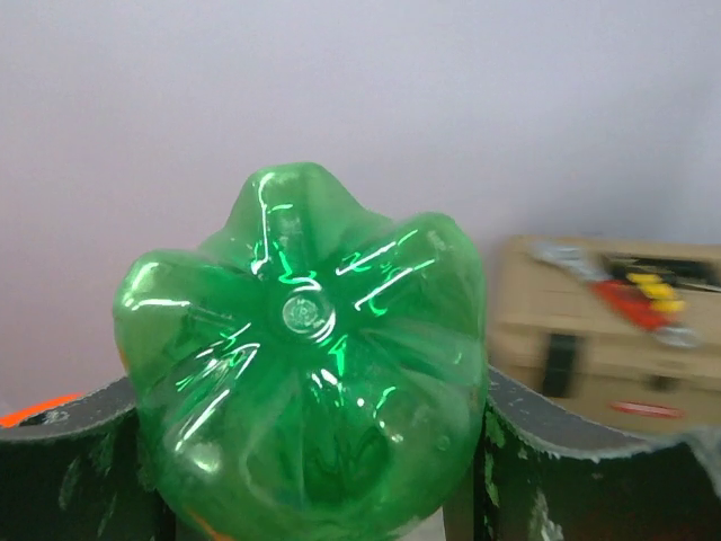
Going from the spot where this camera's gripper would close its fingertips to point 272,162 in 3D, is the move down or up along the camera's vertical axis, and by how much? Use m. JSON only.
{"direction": "up", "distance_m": 0.160}

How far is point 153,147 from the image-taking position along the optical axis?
59.3cm

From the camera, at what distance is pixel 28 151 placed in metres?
0.554

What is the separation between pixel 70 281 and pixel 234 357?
67.2 centimetres

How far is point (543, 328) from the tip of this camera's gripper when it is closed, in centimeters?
53.4

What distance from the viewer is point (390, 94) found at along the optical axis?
63.7cm

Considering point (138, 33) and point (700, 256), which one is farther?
point (700, 256)

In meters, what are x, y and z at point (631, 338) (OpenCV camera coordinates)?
(0.334, 0.084, 0.599)

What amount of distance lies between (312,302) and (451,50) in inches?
24.54

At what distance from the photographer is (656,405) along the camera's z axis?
66.1cm

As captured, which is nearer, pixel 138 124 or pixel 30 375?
pixel 138 124

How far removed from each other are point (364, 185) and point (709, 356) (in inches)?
19.04

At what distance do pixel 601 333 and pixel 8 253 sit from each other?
75.2 centimetres

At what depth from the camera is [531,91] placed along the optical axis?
27.14 inches

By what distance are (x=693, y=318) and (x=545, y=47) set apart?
0.399 m

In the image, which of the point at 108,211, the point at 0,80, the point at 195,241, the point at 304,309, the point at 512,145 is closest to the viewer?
the point at 304,309

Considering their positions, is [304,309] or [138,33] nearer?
[304,309]

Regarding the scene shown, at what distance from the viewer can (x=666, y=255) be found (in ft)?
2.284

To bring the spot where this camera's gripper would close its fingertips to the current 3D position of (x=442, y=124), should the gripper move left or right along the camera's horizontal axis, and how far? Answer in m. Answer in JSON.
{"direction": "right", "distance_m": 0.122}

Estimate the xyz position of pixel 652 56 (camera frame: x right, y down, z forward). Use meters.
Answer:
(0.427, -0.312, 0.710)

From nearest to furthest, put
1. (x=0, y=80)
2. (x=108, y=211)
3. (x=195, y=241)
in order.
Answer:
(x=0, y=80), (x=108, y=211), (x=195, y=241)

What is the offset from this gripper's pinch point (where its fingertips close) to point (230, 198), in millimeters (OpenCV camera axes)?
(-167, -114, 503)

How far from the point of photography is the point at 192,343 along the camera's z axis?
89mm

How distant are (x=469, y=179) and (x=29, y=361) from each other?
70.2 cm

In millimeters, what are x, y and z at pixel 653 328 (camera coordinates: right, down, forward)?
(352, 70, 583)

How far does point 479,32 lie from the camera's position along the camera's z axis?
626 millimetres

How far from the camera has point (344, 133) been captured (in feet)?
2.129
